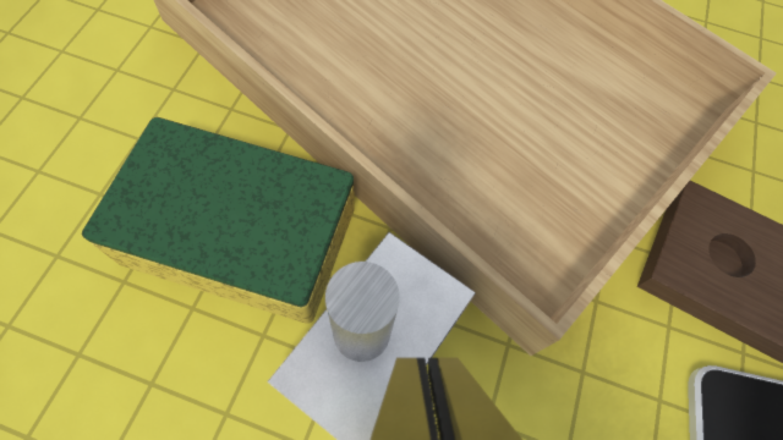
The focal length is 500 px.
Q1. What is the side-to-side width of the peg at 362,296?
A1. 23 millimeters

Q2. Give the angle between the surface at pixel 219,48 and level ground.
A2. 89 deg

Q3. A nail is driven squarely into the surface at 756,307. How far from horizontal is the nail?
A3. 90 deg

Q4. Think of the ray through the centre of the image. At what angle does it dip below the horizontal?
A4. 65 deg

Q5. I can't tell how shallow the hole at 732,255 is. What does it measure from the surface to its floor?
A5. 10 millimeters

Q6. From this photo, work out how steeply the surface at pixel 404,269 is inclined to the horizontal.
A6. 0 deg

